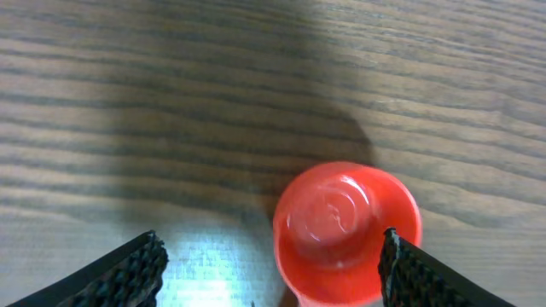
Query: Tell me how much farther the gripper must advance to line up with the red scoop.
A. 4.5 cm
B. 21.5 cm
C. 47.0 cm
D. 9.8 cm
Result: A
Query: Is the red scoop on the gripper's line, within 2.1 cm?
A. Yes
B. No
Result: B
